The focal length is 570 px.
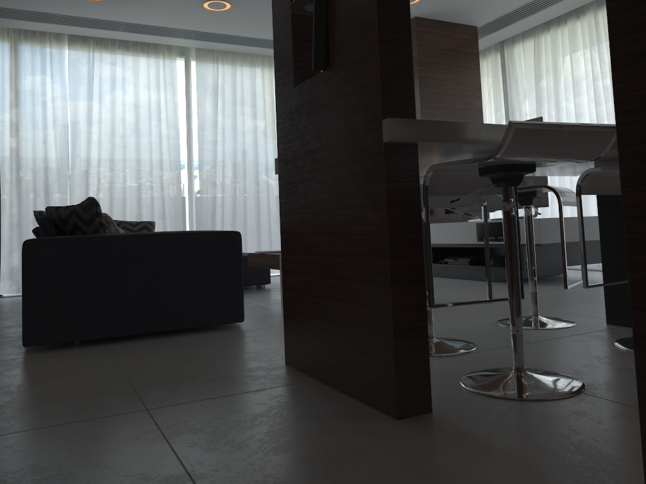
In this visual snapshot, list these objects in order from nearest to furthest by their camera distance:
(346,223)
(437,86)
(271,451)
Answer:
(271,451) < (346,223) < (437,86)

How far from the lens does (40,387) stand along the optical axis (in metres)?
1.94

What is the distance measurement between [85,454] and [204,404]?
1.29 feet

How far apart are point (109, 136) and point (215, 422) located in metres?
4.94

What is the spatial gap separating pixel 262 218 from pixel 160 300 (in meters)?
3.80

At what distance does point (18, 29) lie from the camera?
541 cm

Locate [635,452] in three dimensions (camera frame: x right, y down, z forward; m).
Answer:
(0.64, 0.43, 1.20)

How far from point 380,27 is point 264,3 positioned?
154 inches

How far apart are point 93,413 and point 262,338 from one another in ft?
3.52

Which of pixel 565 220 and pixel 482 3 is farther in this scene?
pixel 482 3

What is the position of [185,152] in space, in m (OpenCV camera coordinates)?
(-1.54, -1.00, 6.25)

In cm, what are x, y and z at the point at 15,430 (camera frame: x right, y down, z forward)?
(-79, 48, 151)

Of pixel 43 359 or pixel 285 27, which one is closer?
pixel 285 27

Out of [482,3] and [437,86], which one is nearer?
[482,3]

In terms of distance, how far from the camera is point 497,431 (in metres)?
1.36

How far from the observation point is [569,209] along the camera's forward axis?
5.79 meters

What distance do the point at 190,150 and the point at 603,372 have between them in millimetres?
5206

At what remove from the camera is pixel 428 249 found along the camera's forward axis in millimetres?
1843

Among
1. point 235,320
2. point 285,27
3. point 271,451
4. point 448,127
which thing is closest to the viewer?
point 271,451

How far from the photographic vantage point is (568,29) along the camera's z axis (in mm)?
5566

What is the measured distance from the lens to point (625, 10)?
827mm

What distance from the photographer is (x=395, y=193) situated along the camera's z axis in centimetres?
146

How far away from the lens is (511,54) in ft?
20.6
